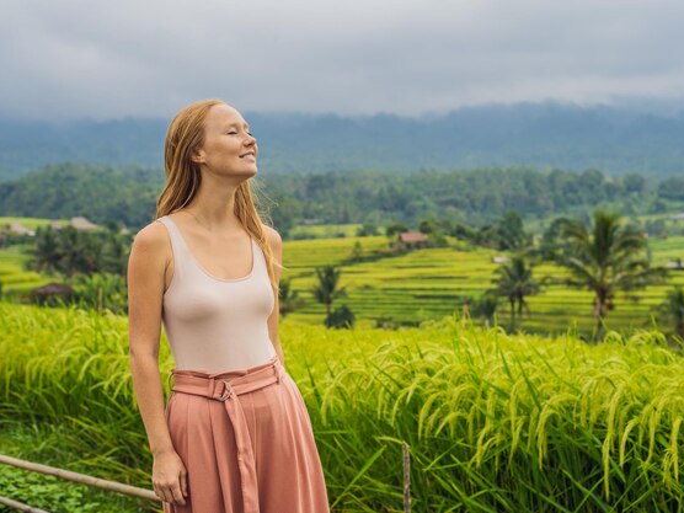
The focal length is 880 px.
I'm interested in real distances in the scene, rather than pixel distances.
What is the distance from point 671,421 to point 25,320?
4562 millimetres

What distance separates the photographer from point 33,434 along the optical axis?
4770 millimetres

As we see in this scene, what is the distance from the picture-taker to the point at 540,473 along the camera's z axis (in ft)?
9.45

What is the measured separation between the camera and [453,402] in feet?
9.82

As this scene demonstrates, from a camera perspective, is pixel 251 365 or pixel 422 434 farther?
pixel 422 434

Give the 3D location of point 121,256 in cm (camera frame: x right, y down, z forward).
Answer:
(-1679, 0, 6667)

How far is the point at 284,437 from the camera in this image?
5.91 ft

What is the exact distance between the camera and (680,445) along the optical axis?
2712 millimetres

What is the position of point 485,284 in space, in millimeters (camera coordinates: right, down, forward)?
(11468, 2264, 70093)

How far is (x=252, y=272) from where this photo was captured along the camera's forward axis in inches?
70.9

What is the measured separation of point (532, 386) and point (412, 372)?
0.60m

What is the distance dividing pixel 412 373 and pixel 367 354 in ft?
2.54

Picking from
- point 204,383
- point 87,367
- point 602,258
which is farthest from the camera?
point 602,258

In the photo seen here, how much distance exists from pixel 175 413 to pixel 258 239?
41cm

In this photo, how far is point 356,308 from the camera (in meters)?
71.2

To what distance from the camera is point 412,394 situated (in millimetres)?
3224

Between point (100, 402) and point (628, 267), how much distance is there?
48266mm

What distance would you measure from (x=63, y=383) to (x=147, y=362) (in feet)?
10.6

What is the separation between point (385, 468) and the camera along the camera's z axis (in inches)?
127

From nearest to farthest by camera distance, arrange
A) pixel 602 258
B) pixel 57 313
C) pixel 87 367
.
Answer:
pixel 87 367 < pixel 57 313 < pixel 602 258

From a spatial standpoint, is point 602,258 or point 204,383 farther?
point 602,258

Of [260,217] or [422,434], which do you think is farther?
[422,434]

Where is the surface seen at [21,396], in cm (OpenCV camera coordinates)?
(-178, 78, 488)
